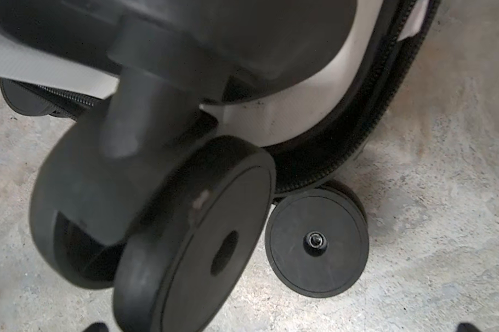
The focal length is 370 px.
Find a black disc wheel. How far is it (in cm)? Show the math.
Position in the image: (315, 228)
Endpoints: (268, 259), (366, 226)
Span in the image = sqrt((366 - 268)**2 + (259 - 226)**2) = 103 px
Physical span ~ 5.7 cm
Distance = focal length * physical span / span in the image = 370 * 5.7 / 103 = 20.5 cm
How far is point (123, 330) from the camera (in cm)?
8.5
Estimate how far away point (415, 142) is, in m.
0.229
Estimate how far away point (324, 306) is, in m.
0.242
